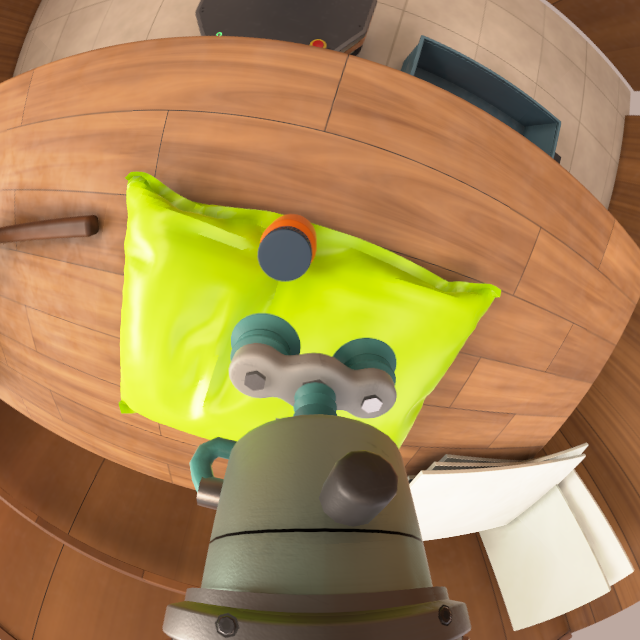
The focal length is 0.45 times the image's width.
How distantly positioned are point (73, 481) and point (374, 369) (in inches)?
54.49

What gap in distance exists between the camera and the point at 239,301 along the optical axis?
322mm

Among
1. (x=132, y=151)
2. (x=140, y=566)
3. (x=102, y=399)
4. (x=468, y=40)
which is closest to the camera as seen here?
(x=132, y=151)

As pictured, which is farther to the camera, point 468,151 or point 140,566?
point 140,566

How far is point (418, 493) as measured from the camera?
51.8cm

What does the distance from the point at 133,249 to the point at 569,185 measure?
0.63 meters

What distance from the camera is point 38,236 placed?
0.28 m

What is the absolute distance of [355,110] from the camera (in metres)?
0.27

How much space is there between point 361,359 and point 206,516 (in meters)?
1.17

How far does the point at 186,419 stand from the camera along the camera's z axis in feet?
1.10

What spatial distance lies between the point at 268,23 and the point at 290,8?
0.09 meters

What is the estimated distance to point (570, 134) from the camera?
793 millimetres

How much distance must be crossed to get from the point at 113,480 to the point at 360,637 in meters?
1.35

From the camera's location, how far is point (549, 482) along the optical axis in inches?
23.96

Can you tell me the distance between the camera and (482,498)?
57.6 centimetres

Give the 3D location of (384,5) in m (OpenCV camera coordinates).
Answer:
(0.255, -1.241, 0.603)

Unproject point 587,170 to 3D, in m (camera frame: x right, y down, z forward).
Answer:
(1.398, -0.781, 0.865)

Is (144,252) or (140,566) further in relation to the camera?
(140,566)

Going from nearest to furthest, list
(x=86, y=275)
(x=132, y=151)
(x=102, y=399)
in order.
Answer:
1. (x=132, y=151)
2. (x=86, y=275)
3. (x=102, y=399)

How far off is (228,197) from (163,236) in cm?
9.7

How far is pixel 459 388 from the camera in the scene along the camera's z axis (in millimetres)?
466

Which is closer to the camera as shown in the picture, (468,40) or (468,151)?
(468,151)

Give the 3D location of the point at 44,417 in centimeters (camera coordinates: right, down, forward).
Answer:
(-82.3, 29.1, 52.9)
